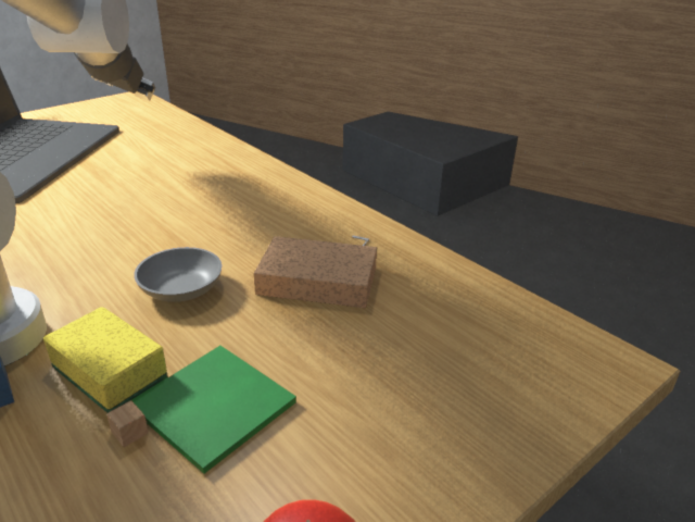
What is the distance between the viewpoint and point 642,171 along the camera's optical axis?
2653mm

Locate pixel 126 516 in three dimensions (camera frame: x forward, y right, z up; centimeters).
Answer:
(43.8, -16.2, -18.7)

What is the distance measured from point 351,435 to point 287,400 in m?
0.06

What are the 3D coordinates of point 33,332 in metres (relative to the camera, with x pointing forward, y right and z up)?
(0.580, -0.308, -0.070)

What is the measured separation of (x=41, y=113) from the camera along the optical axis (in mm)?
1186

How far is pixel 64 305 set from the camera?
2.143ft

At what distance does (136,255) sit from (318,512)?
1.569ft

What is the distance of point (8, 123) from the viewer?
1093mm

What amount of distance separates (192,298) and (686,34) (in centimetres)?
240.9

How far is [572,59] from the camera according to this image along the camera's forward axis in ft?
8.48

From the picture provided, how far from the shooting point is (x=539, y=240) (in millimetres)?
2523

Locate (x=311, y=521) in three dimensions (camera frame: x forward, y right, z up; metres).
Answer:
(0.359, -0.022, -0.154)

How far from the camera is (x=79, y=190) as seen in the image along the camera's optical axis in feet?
2.93

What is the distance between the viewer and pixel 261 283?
66.8 centimetres

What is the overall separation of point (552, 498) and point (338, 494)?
169 mm

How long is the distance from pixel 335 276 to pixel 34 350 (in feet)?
1.03

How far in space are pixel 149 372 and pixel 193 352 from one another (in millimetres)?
61

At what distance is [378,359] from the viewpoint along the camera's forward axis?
1.941 ft
